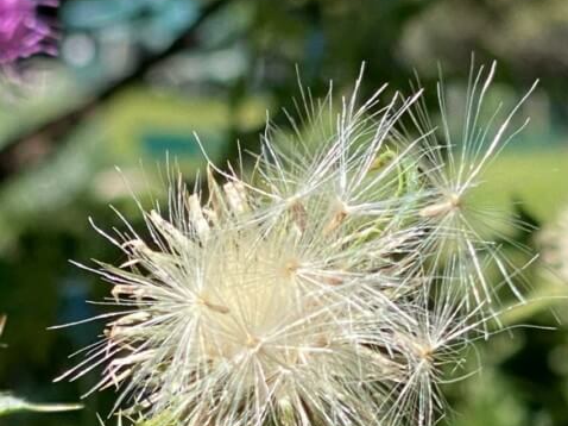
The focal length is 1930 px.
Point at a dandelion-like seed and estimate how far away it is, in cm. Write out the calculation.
Location: (307, 292)
Edge pixels: (128, 409), (510, 120)
Span in the image = √((510 − 128)² + (409 − 120)²) = 479 px
Physical span ≈ 3.9 cm
Depth = focal length × physical span / span in the image = 1930 × 3.9 / 479 = 15.7 cm
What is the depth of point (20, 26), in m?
0.210
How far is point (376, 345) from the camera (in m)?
0.156
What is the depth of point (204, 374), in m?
0.153
